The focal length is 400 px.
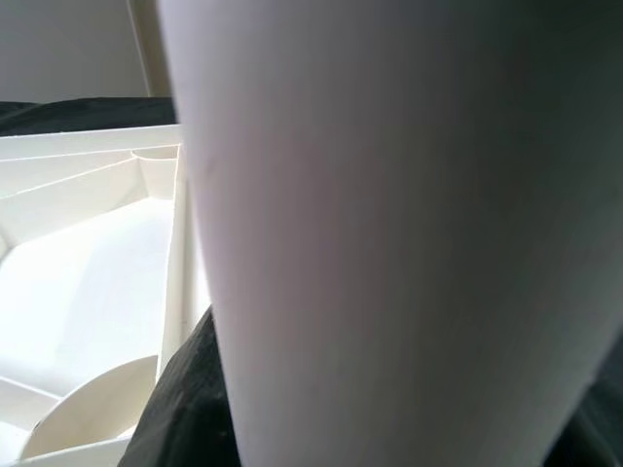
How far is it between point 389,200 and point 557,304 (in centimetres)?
2.8

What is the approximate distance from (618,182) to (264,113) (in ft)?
0.14

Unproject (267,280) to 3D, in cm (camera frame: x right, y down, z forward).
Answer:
(-0.6, 0.7, 5.5)

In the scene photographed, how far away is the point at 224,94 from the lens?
0.05m

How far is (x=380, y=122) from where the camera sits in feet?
0.14

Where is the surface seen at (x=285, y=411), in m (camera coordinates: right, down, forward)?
(-0.004, 0.030, 0.063)

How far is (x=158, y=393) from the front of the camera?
0.07 meters

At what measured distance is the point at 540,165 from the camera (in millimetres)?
44

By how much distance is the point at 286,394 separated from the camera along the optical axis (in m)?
0.06

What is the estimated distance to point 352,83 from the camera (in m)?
0.04

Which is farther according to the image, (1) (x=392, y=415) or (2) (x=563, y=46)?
(1) (x=392, y=415)

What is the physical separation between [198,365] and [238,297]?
17 millimetres

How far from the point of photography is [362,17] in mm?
40

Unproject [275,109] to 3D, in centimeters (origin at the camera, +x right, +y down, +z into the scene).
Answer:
(-0.4, -1.4, 4.7)

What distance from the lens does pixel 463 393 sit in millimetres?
58

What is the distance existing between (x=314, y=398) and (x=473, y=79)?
0.162 ft

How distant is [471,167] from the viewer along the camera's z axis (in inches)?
1.73
